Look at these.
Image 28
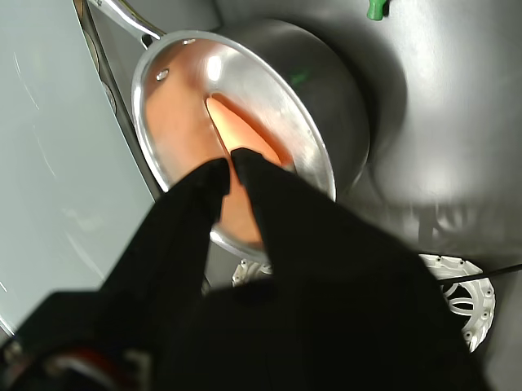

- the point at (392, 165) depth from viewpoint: 11.7 inches
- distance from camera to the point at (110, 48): 17.8 inches
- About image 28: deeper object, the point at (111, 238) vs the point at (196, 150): the point at (111, 238)
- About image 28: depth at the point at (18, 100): 16.7 inches
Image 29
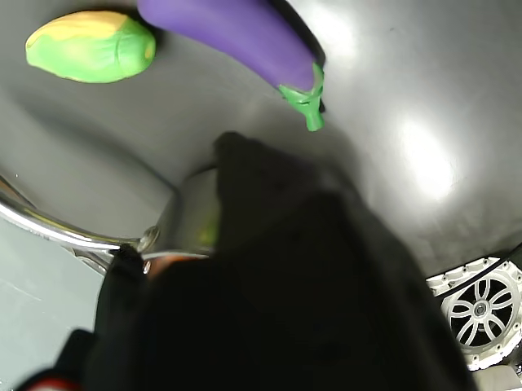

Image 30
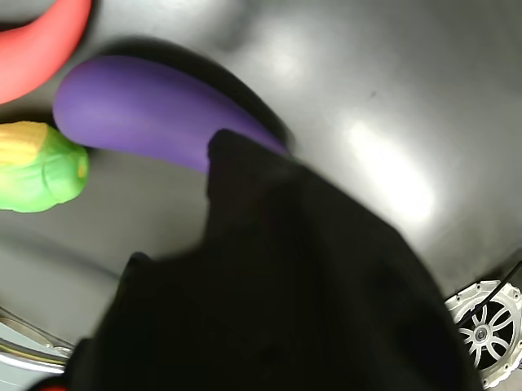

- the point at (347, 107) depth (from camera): 6.4 inches
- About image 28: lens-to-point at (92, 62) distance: 19.1 inches
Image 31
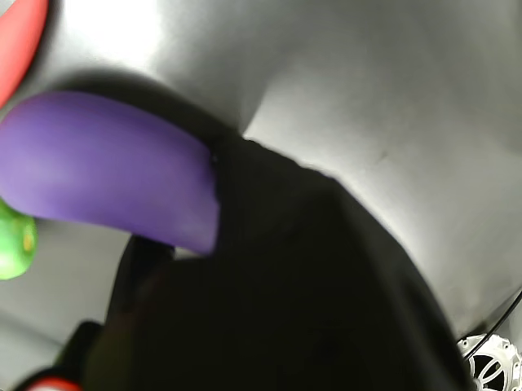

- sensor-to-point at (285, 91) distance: 4.6 inches
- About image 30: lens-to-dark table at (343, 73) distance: 5.9 inches
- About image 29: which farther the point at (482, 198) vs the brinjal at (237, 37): the point at (482, 198)
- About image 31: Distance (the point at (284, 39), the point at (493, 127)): 4.4 inches
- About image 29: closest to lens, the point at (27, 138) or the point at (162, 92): the point at (162, 92)
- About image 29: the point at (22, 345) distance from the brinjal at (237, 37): 25.9 inches
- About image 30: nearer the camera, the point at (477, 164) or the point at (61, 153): the point at (61, 153)
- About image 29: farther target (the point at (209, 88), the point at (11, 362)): the point at (11, 362)
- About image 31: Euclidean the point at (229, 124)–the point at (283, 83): 0.9 inches
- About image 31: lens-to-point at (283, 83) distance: 4.5 inches
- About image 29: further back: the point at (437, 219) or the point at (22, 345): the point at (22, 345)
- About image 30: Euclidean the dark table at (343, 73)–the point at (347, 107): 0.8 inches
